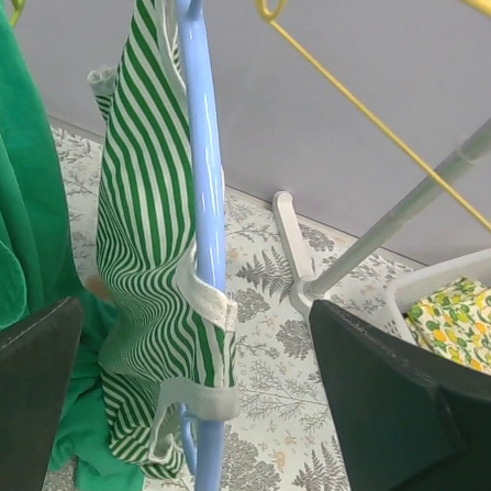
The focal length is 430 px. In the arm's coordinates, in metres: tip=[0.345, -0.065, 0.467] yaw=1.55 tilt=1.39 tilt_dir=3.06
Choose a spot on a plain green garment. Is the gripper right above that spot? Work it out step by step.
Plain green garment: pixel (1, 230)
Spot straight below the gripper: (103, 435)
Error right in the picture ≈ -0.100 m
Error up in the picture ≈ 0.103 m
Picture right, in the arm's axes = (cos(yaw), sin(yaw)) = (cos(1.55), sin(1.55)) = (0.021, 1.000)
Picture up, in the arm's axes = (-sin(yaw), cos(yaw)) = (-1.000, 0.021)
Move = error right × picture right + error up × picture up = -0.100 × (0.021, 1.000) + 0.103 × (-1.000, 0.021) = (-0.105, -0.098) m
New position = tip + move = (0.345, -0.065) + (-0.105, -0.098) = (0.240, -0.163) m
Length of the move = √((-0.105)² + (-0.098)²) = 0.144 m
Lined up (within 0.02 m)? 0.144 ≥ 0.02, so no
